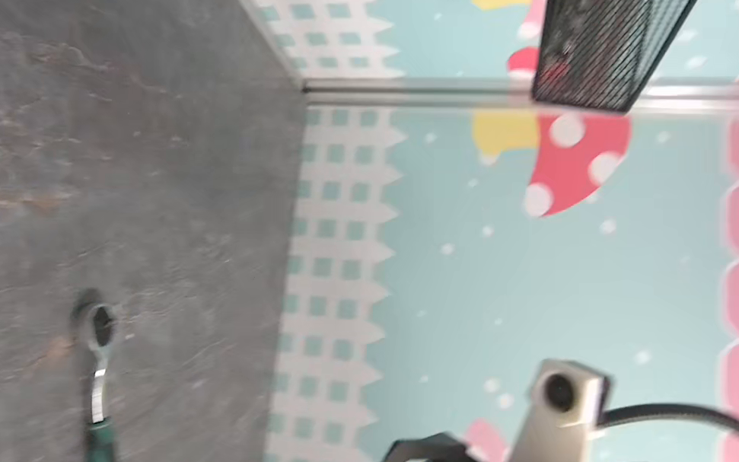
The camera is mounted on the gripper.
Guess how far the spot at (375, 43) is from the lens. Say it as you would aloud.
=> Seventy-four centimetres.
Guess how far the spot at (315, 457) is from the lens. Say it as you would aloud.
=> Seventy-seven centimetres.
Guess how far the spot at (93, 66) is from the lens. Say it as you would aloud.
=> Thirty-nine centimetres.
Guess how far the spot at (735, 21) is from the lens. Say it as you would aloud.
=> Sixty-three centimetres.
Guess how far the spot at (616, 222) is from the lens. Say it as you would aloud.
=> Seventy-five centimetres.
